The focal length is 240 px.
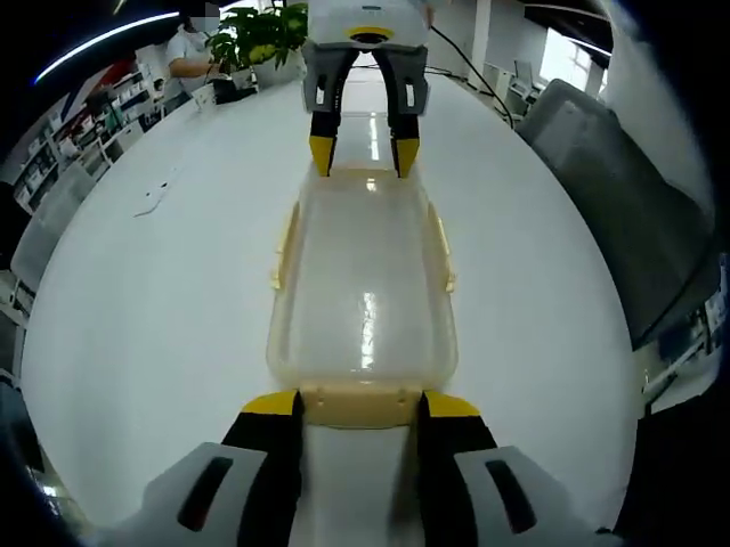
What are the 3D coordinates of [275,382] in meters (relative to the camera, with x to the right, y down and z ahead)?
(-0.051, 0.059, 0.127)

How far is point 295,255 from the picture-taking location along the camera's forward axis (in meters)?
0.165

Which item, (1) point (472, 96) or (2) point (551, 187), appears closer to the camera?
(2) point (551, 187)

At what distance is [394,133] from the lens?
0.168m

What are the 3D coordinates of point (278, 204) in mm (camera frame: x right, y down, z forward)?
(-76, -71, 203)

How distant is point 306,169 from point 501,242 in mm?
205

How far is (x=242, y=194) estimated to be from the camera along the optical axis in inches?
8.47

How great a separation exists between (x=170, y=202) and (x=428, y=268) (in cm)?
31.1

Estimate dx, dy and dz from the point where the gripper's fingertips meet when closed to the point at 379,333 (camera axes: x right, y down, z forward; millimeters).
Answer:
(12, -21, 11)

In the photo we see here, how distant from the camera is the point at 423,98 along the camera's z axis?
145mm

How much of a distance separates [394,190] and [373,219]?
43 millimetres

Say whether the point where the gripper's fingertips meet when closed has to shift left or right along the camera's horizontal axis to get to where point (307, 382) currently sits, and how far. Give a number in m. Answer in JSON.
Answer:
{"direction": "left", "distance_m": 0.026}

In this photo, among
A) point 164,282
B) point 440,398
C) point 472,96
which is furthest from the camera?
point 472,96

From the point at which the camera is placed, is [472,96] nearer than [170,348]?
No

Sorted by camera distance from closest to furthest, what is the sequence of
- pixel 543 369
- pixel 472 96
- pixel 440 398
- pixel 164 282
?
pixel 440 398 → pixel 543 369 → pixel 164 282 → pixel 472 96

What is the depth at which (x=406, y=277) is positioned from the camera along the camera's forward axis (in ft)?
0.505

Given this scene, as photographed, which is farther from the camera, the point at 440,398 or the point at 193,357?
the point at 193,357

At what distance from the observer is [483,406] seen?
0.118m

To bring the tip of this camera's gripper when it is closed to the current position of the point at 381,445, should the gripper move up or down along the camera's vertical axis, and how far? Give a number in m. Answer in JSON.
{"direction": "down", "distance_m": 0.038}

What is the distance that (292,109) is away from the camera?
13.71 inches

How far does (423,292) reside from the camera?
0.150m

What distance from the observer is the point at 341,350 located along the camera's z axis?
0.130 m

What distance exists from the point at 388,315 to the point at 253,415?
0.301 ft

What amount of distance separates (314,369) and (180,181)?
12.67 inches

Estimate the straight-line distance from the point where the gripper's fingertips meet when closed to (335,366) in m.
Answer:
0.013

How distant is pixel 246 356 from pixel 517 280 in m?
0.202

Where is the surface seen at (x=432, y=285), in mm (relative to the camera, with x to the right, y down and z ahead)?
(46, 2, 153)
